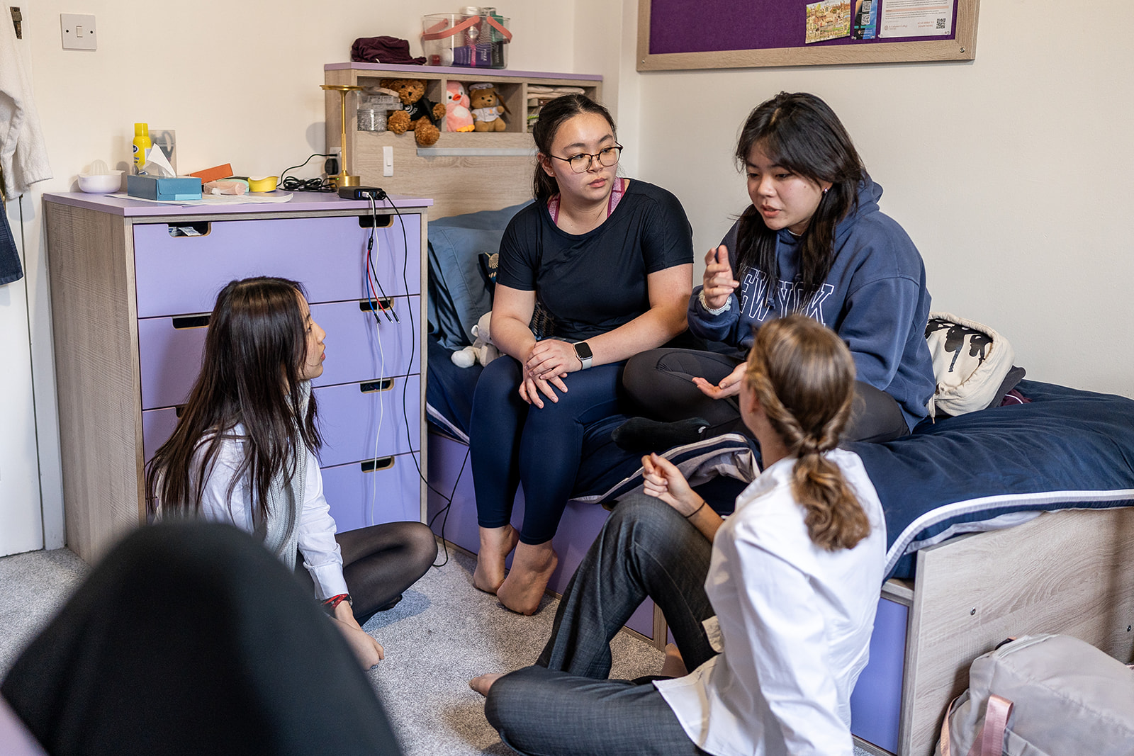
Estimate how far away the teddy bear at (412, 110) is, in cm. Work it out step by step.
Edge pixels: (419, 79), (420, 146)
Physical size ≈ 18.6 cm
Size in the image = sqrt((420 - 419)^2 + (146 - 79)^2) = 67 px
Focal length ≈ 990 px
Depth = focal length * physical size / size in the image = 990 * 18.6 / 67 = 274.8 cm
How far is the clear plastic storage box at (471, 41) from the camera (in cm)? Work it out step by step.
Edge pixels: (421, 34), (511, 39)
Physical size ≈ 25.9 cm
Size in the image = sqrt((511 - 421)^2 + (39 - 34)^2) = 90 px
Depth = focal length * physical size / size in the image = 990 * 25.9 / 90 = 284.9 cm
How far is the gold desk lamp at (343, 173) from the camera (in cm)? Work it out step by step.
Edge pixels: (341, 84), (339, 187)
Physical size ≈ 26.3 cm
Size in the image = sqrt((341 - 339)^2 + (187 - 84)^2) = 103 px
Depth = focal length * physical size / size in the image = 990 * 26.3 / 103 = 252.8 cm
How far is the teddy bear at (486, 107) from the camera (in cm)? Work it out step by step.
Edge pixels: (489, 82), (489, 131)
Physical size ≈ 14.8 cm
Size in the image = 131 - 82 = 49 px
Depth = focal length * physical size / size in the image = 990 * 14.8 / 49 = 299.0 cm
